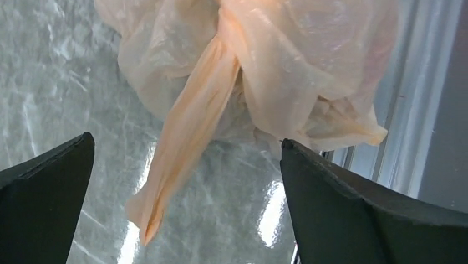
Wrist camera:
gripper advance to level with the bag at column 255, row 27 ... 64 millimeters
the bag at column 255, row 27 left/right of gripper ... right
